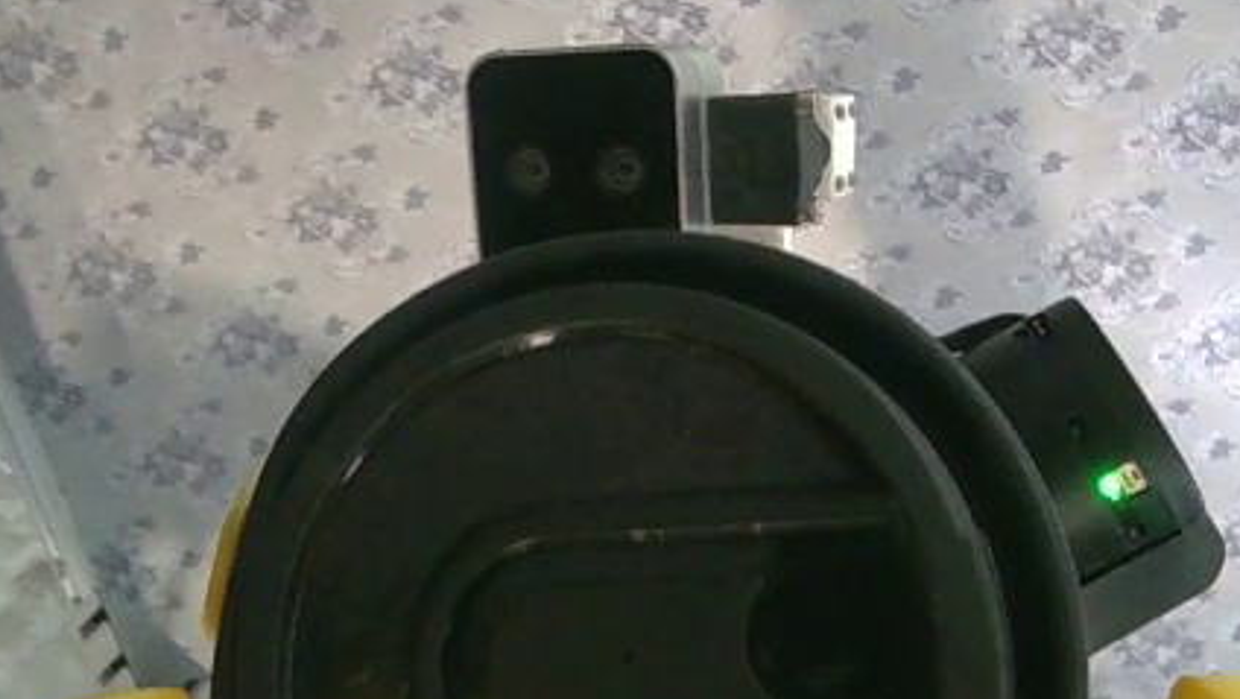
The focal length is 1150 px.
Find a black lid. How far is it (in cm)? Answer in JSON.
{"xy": [615, 691], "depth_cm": 8.7}
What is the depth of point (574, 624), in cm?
8.8
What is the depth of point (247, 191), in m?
0.610
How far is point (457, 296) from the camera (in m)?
0.097
